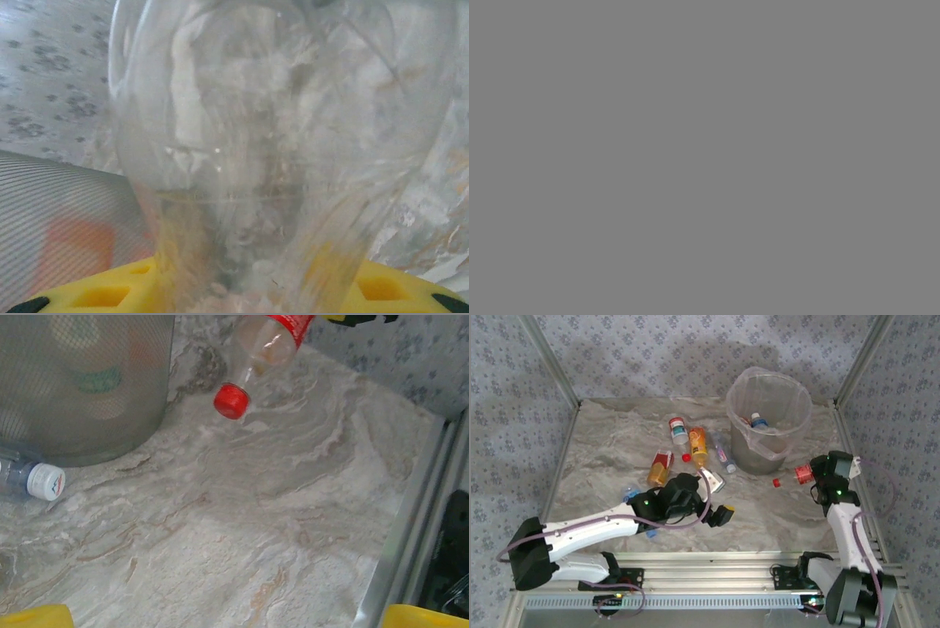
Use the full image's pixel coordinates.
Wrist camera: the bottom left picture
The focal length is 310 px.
The off-center distance of the white cap at x=45, y=481 from the gripper centerline is 15.8 centimetres to the left.
The off-center distance of the held bottle at x=266, y=343 from the gripper centerline is 2.8 centimetres to the right.
The off-center distance of the metal rail at x=409, y=552 from the gripper centerline is 20.7 centimetres to the right.
Counting only the direction the gripper points, the metal rail at x=409, y=552 is ahead of the jaw tips by 22.3 centimetres.
The range from the camera to the held bottle at x=266, y=343 is 22.1 centimetres.
Along the gripper's pointing direction, the white cap at x=45, y=481 lies ahead of the fingertips by 18.2 centimetres.
